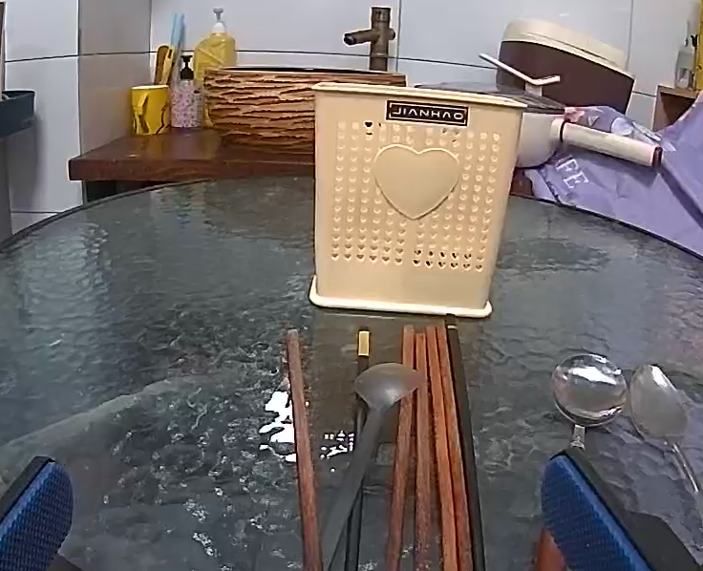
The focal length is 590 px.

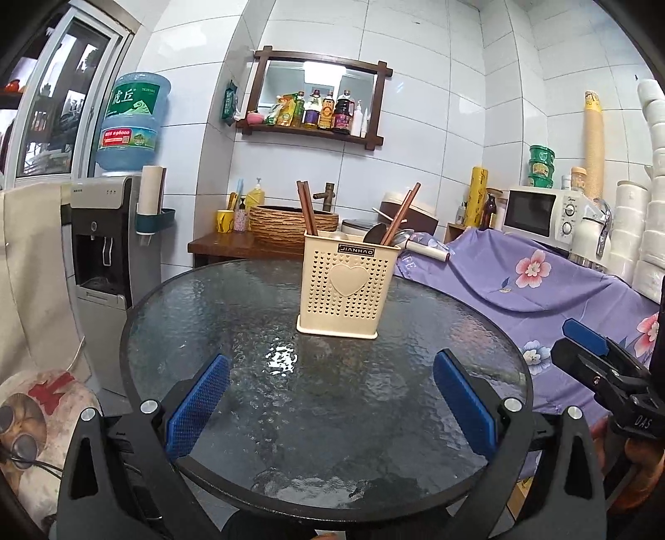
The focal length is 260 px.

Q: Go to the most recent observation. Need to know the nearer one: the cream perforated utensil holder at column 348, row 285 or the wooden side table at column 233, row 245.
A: the cream perforated utensil holder
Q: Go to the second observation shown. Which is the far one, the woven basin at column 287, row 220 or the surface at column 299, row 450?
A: the woven basin at column 287, row 220
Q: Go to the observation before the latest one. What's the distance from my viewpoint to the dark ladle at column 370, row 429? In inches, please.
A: roughly 11.2 inches
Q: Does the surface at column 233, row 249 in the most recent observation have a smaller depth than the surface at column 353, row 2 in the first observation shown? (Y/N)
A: Y
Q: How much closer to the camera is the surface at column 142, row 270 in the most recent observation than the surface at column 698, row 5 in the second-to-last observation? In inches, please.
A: 18.3 inches
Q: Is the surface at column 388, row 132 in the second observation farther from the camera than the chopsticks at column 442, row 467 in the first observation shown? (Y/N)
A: Y
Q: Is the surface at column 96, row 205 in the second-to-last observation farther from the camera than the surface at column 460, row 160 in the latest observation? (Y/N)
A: N
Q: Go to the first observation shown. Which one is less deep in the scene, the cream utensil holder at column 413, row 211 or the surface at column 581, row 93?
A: the cream utensil holder at column 413, row 211
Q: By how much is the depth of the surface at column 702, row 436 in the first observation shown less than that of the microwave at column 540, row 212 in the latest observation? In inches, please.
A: 20.0 inches
